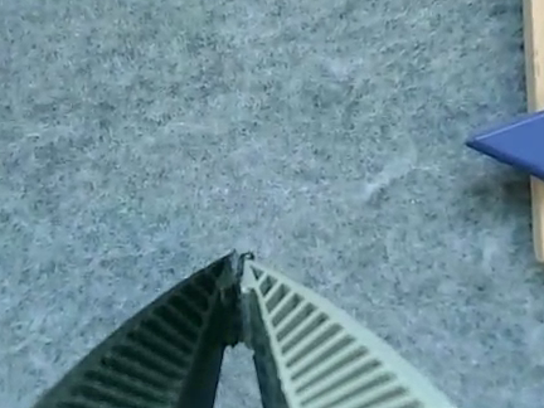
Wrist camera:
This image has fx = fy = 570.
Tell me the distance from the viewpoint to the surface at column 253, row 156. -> ~161 mm
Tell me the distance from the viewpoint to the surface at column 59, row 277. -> ~174 mm
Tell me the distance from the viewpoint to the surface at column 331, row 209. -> ~157 mm
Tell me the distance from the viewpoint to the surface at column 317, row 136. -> ~158 mm
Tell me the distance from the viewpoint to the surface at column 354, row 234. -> ~155 mm
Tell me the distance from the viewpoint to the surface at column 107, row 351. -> ~97 mm
